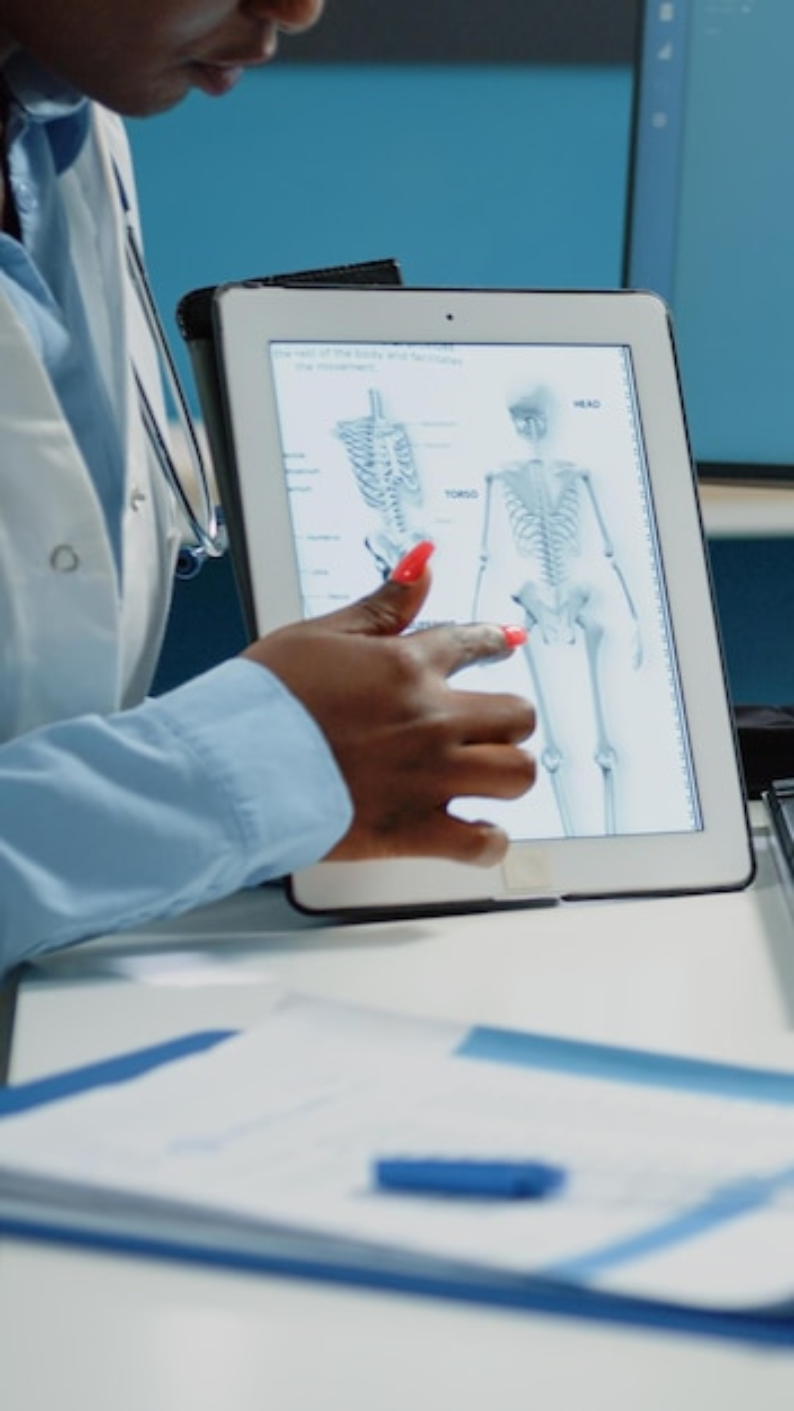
Camera-to-stethoscope range? Use inches. Answer in JSON.
=> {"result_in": 57.9}
Camera-to-tablet screen at pixel column 508, row 548 range? Use inches. Answer in JSON.
=> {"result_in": 51.9}
Camera-to-surface at column 425, row 1083 range? Use inches. Answer in JSON.
=> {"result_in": 39.9}
Camera-to-tablet bezel range? Use inches. Answer in JSON.
=> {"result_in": 53.2}
Camera-to-surface at column 339, row 1053 range? Use inches. Answer in JSON.
=> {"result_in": 40.9}
Camera-to-surface at column 463, row 1107 range? Use inches. Answer in JSON.
=> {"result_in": 39.1}
